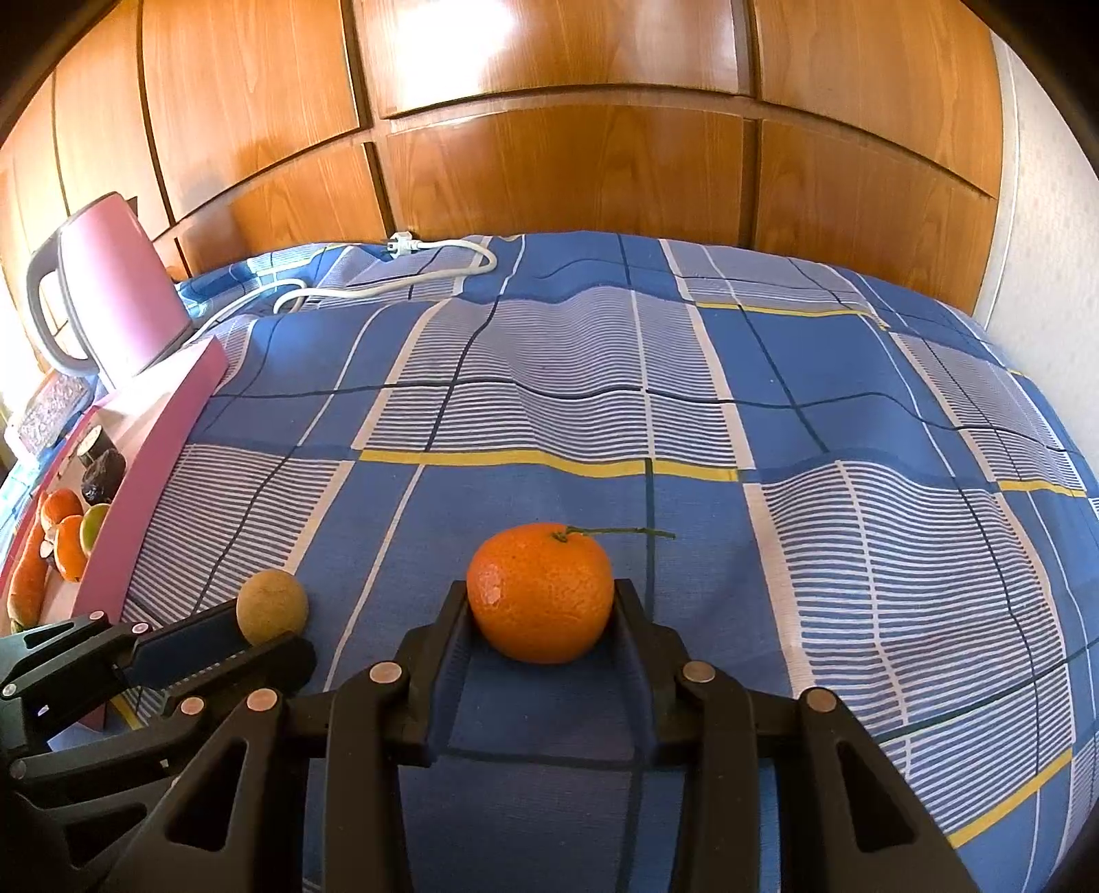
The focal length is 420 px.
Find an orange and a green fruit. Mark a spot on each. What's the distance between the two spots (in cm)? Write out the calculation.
Orange: at (540, 584), depth ≈ 9.7 cm
Green fruit: at (273, 606), depth ≈ 10.9 cm
Difference across the image ≈ 8.5 cm
Depth difference = 10.9 - 9.7 = 1.2 cm
Straight-line distance = sqrt(difference across the image^2 + depth difference^2) = sqrt(8.5^2 + 1.2^2) = 8.6 cm
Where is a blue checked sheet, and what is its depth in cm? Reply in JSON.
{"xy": [876, 500], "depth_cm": 13.2}
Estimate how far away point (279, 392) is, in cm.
22.9
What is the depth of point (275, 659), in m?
0.096
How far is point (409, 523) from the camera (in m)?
0.149
